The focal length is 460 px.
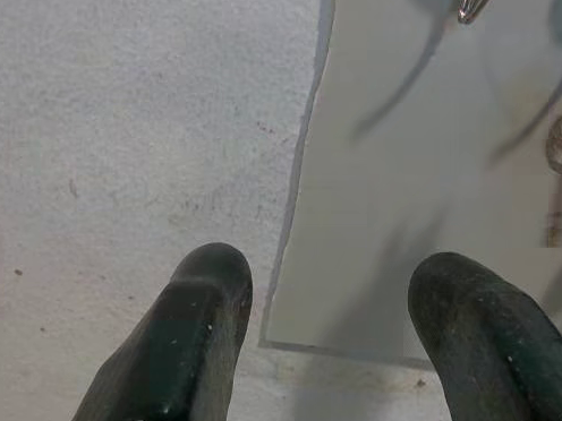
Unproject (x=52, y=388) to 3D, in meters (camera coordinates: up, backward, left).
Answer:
(-0.101, -0.259, 0.129)

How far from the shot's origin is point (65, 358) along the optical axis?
0.25m

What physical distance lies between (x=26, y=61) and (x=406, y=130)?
16.4cm

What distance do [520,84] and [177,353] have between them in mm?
192

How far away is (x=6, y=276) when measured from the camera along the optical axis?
0.23 meters

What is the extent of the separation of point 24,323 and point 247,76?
174 millimetres

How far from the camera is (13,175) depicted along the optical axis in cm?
21.6

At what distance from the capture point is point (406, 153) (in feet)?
0.68

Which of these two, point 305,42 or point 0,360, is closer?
point 305,42

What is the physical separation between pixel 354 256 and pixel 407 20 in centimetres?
10.9

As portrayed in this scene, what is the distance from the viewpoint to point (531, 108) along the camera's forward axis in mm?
199

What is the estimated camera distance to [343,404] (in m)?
0.26

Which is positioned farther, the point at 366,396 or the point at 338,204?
the point at 366,396

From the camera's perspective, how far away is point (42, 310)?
241 mm

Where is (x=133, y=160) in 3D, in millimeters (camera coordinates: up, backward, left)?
(23, -213, 67)

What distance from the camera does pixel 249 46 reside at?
0.640 ft

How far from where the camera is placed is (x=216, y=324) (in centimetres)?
7.1

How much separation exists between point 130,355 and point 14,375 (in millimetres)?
241

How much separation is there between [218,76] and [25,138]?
91mm

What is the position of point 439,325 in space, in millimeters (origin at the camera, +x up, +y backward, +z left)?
(-23, -88, -31)
